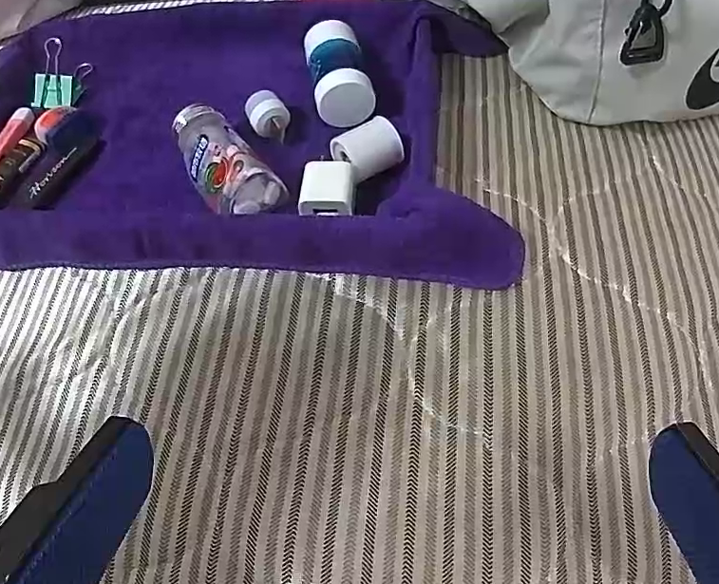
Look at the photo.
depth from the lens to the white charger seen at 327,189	29.2 cm
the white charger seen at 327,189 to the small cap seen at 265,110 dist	8.0 cm
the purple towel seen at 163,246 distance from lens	29.0 cm
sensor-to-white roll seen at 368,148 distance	30.9 cm
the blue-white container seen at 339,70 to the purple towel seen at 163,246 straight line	14.5 cm
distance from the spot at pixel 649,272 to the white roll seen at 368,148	16.9 cm
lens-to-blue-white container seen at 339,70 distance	32.9 cm
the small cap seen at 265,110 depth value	33.4 cm
